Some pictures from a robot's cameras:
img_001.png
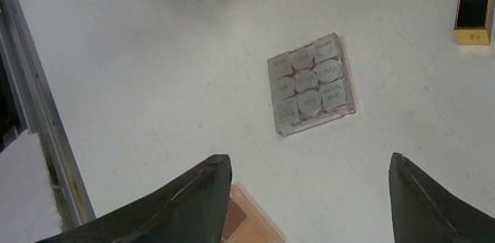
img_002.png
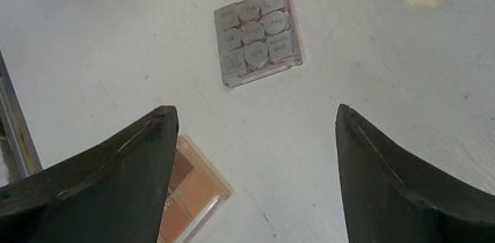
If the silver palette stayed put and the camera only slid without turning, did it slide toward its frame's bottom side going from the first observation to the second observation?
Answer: yes
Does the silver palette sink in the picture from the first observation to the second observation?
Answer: no
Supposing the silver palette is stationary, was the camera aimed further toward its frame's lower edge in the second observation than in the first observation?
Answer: yes
